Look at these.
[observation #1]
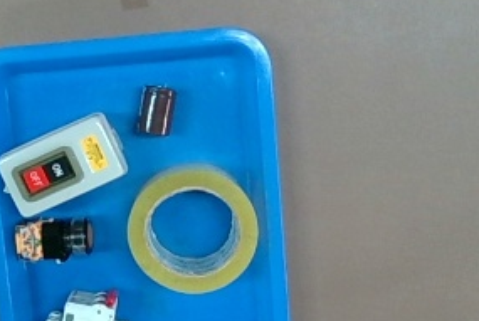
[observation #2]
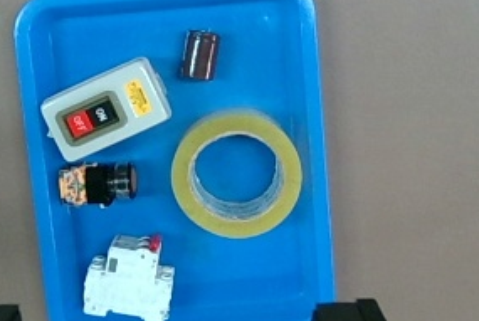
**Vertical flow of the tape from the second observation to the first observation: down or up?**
Down

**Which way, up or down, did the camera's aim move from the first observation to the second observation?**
Down

